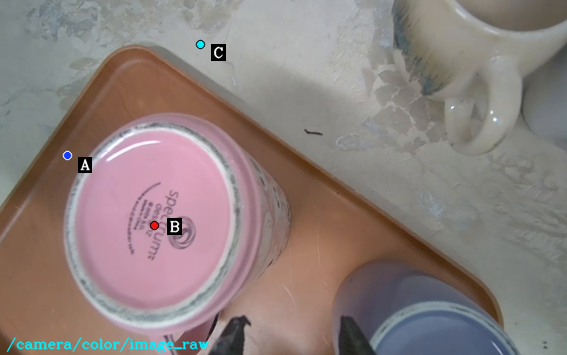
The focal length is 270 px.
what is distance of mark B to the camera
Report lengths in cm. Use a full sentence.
From the lens, mark B is about 11.2 centimetres away.
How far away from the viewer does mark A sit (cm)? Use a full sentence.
The estimated depth of mark A from the camera is 25.3 centimetres.
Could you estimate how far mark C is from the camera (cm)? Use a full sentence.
The camera's distance to mark C comes out to 25.5 centimetres.
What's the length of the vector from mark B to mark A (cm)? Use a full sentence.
Taking depth into account, mark B and mark A are 20.5 centimetres apart.
